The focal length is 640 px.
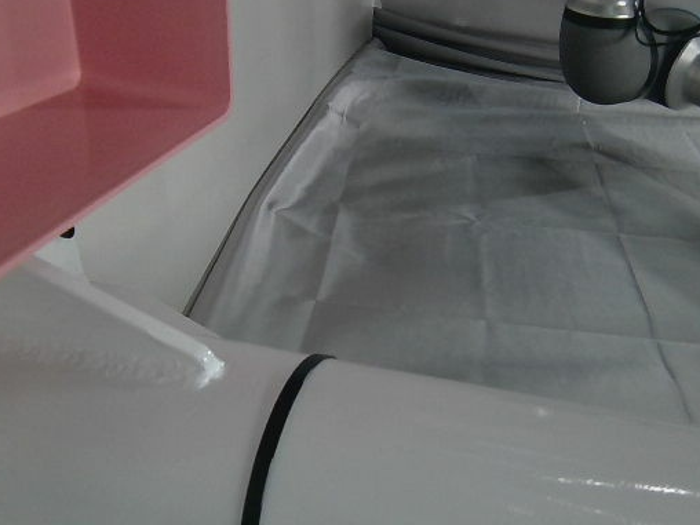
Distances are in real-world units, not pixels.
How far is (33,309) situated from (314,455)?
0.134 metres

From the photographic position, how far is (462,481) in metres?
0.238

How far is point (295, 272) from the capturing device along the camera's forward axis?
71.9 centimetres

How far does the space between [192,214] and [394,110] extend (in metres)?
0.579

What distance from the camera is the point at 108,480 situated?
247 millimetres

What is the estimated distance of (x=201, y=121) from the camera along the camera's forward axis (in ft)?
1.225

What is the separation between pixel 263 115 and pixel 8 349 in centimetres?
56.5

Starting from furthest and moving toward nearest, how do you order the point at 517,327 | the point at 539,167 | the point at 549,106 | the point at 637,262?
the point at 549,106, the point at 539,167, the point at 637,262, the point at 517,327

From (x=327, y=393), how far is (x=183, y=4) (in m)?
0.247

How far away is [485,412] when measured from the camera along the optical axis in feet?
0.869

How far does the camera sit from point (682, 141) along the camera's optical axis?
110.3 centimetres

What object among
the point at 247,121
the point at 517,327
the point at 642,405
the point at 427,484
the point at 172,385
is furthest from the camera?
the point at 247,121

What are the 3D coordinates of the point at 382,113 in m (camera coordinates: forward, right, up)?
(1.089, 0.055, 0.253)

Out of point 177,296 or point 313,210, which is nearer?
point 177,296

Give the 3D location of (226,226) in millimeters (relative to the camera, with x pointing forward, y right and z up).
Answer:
(711, -138, 40)

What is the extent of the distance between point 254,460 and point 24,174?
168 millimetres

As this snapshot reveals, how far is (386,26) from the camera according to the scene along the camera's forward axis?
136.9 cm

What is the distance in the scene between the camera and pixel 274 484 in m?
0.241

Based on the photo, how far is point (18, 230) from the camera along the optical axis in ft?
0.801

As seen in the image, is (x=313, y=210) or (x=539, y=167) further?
(x=539, y=167)

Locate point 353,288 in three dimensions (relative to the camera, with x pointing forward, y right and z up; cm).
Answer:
(71.0, 0.4, -2.9)

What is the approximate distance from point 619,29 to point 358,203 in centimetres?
39.5

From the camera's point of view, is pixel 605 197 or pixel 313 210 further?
pixel 605 197
